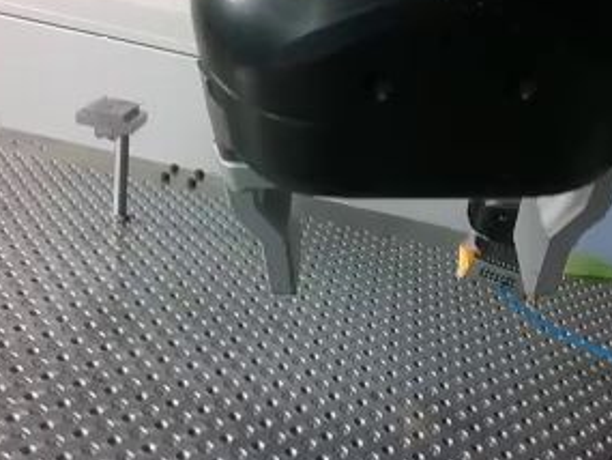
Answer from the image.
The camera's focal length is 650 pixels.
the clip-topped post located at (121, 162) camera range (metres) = 0.608
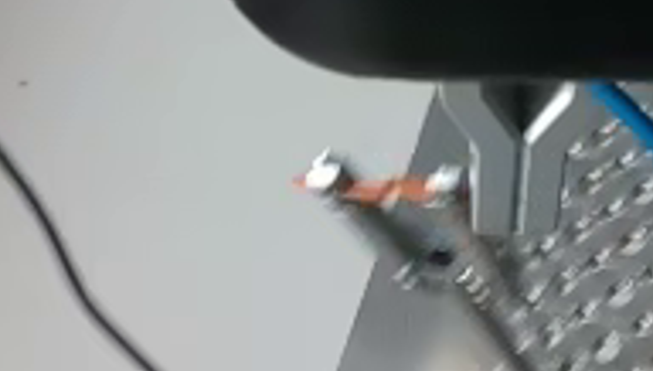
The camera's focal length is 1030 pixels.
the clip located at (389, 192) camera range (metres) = 0.215
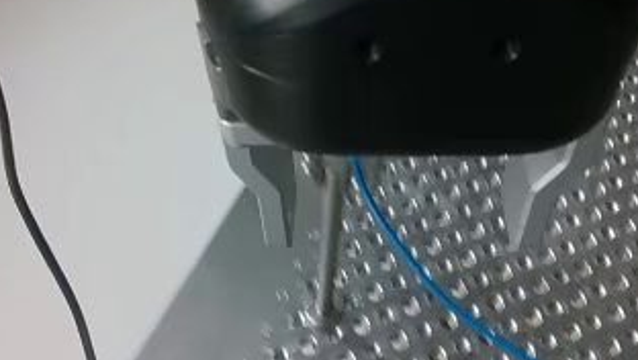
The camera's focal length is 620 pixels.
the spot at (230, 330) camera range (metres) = 0.305
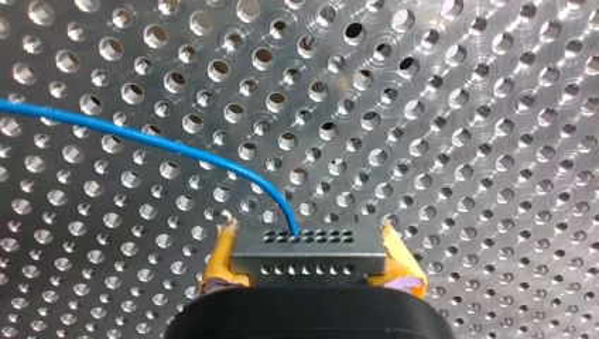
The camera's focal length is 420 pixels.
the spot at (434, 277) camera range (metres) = 0.250
